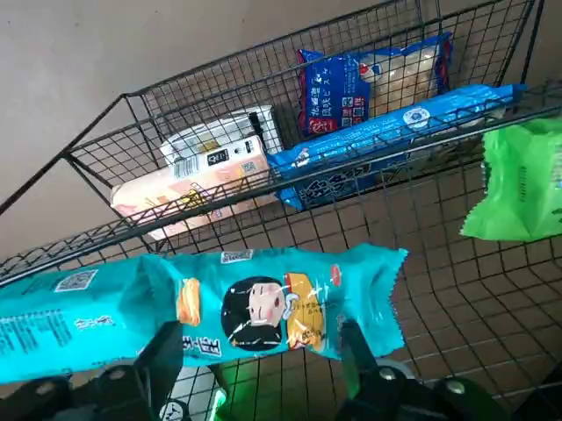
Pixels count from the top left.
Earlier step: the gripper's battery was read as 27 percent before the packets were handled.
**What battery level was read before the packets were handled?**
27 percent

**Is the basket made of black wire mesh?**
Yes, the basket is made of black wire mesh.

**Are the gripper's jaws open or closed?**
The gripper's jaws are open, with a gap between them.

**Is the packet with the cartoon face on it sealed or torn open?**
It looks sealed.

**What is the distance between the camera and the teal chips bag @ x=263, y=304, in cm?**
14.3 cm

